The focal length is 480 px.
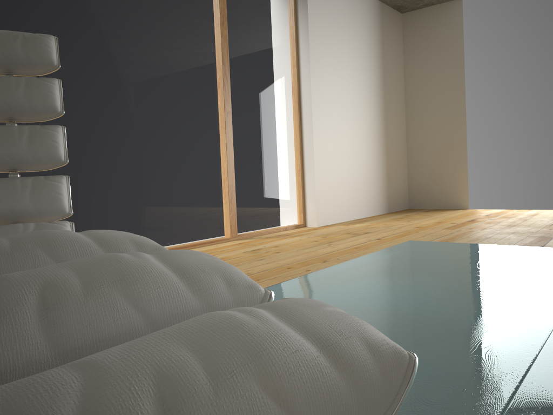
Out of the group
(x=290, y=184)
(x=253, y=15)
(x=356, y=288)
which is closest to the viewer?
(x=356, y=288)

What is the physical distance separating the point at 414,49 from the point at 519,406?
5.55 meters

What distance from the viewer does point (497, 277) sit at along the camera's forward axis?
2.10 metres

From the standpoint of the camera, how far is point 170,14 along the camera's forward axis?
331cm

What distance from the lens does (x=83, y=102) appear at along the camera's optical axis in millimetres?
2797

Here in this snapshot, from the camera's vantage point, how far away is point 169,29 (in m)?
3.30

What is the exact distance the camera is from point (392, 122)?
575 cm

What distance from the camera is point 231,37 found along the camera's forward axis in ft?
12.4

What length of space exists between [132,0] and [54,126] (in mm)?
1979

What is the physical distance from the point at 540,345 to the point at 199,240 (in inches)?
100

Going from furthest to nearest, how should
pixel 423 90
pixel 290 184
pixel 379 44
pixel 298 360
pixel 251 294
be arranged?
pixel 423 90, pixel 379 44, pixel 290 184, pixel 251 294, pixel 298 360

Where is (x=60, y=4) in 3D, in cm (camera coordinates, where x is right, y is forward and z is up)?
(-122, 270, 106)

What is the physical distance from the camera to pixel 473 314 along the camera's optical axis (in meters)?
1.59

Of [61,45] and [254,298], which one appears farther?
[61,45]

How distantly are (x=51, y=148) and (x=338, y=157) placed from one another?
3.61m

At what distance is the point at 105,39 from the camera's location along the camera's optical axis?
2.92 metres

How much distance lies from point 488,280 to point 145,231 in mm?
2067

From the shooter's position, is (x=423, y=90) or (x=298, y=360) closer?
(x=298, y=360)

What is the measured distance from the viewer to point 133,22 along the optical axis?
307cm

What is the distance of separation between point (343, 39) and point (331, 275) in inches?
127

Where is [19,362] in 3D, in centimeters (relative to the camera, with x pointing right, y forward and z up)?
(-17, 32, -11)

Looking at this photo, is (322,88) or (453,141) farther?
(453,141)

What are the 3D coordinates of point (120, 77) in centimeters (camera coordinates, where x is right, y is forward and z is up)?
(-97, 299, 73)
